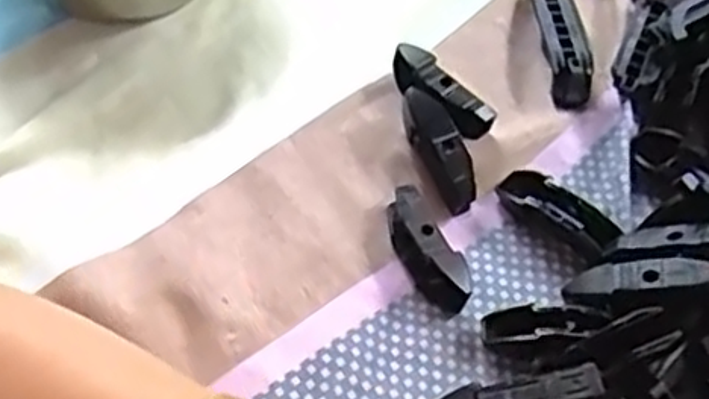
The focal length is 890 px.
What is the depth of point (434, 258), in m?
0.320
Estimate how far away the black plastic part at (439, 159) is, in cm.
35.0
